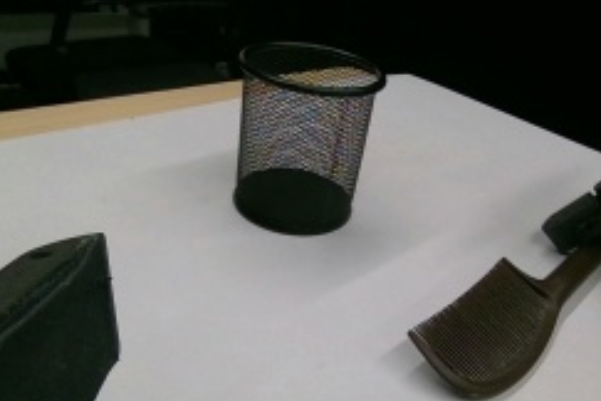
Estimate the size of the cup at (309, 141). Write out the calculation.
Real size ≈ 12.7 cm
Edge pixels: (306, 234), (313, 46)
Apparent size = √((313 - 306)² + (234 - 46)²) = 188 px
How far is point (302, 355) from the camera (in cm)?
26.5
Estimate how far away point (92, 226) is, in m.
0.323
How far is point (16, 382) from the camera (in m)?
0.063
